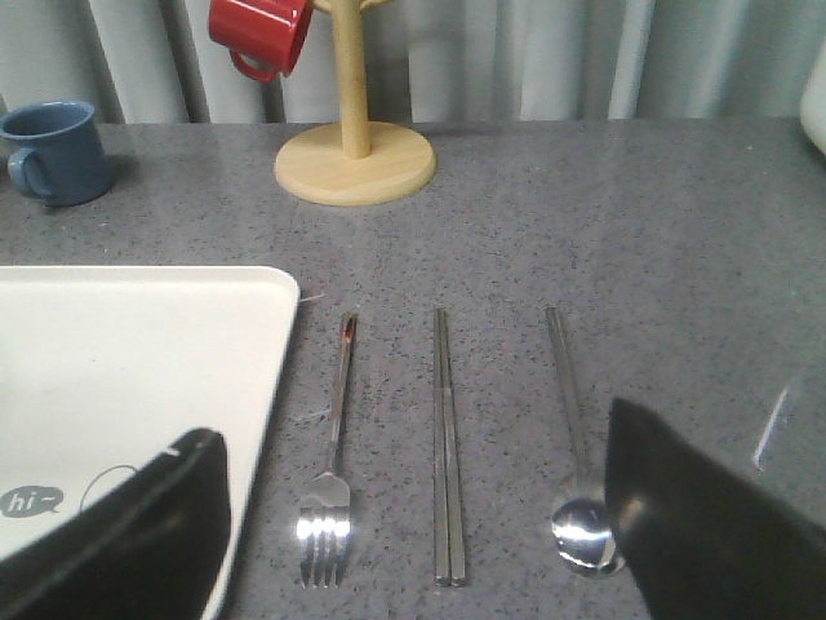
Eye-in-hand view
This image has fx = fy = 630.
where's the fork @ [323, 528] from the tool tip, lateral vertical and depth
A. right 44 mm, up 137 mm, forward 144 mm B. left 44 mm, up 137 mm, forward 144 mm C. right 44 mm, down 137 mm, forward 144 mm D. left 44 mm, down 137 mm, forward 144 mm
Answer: D
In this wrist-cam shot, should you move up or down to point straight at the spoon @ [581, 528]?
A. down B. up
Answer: A
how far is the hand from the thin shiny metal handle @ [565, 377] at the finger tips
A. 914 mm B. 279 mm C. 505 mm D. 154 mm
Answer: B
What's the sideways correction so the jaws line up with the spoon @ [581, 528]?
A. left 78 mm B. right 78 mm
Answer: B
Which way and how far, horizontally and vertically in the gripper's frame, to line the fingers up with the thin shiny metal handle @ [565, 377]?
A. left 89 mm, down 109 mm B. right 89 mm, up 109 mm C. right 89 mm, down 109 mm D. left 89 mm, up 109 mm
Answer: C
